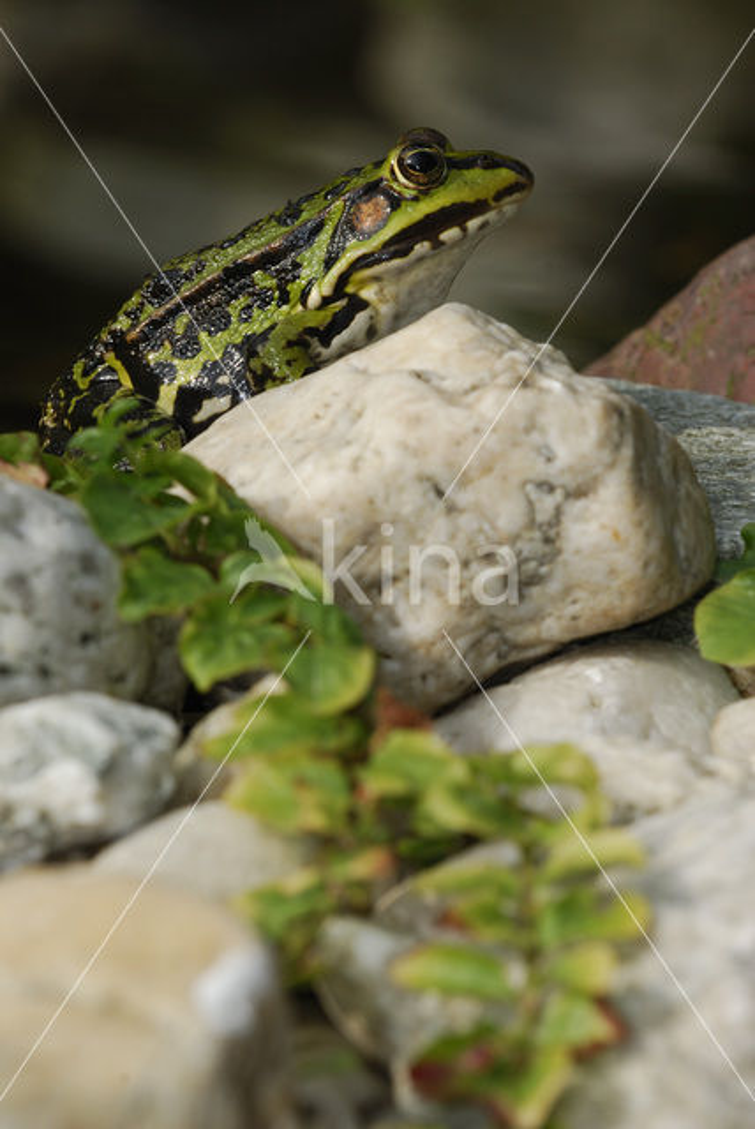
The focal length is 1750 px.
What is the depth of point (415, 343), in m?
0.228
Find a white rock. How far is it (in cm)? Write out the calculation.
Pixel: (505, 503)
Edge pixels: (209, 429), (710, 560)
Apparent size = sqrt((710 - 209)^2 + (560 - 429)^2) = 518 px
Physical size ≈ 6.3 cm
Distance from the camera = focal length * physical size / apparent size = 1750 * 6.3 / 518 = 21.3 cm
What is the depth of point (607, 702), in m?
0.214
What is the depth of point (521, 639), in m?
0.218
